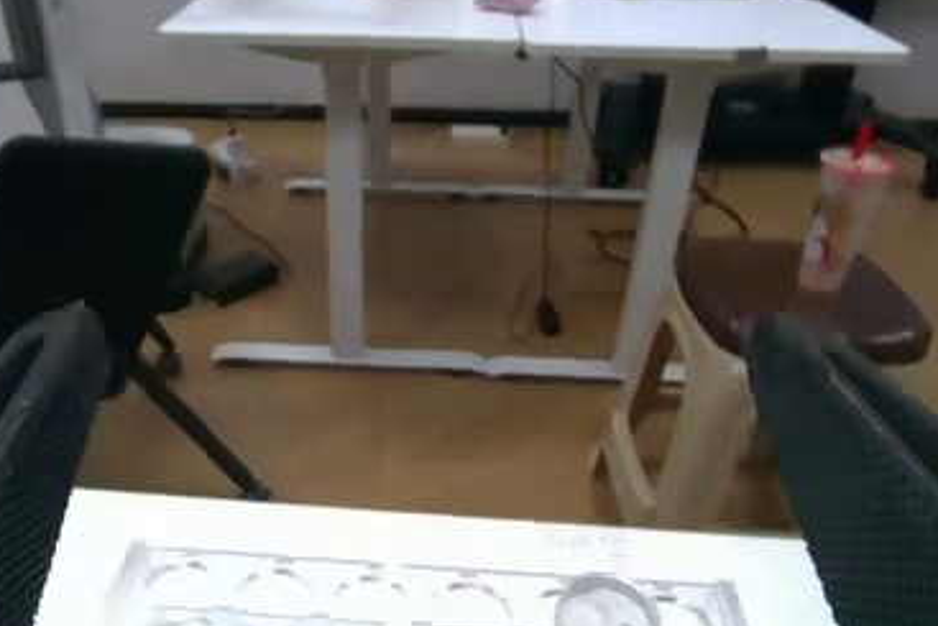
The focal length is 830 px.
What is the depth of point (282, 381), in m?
1.755
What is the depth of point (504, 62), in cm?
299.3
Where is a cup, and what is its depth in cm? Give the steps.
Location: (857, 180)
Edge pixels: (833, 292), (859, 157)
Size in the image = sqrt((859 - 833)^2 + (292 - 157)^2) = 137 px
Actual size: about 18.0 cm
Depth = focal length * actual size / size in the image = 830 * 18.0 / 137 = 109.1 cm
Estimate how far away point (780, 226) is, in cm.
239.7
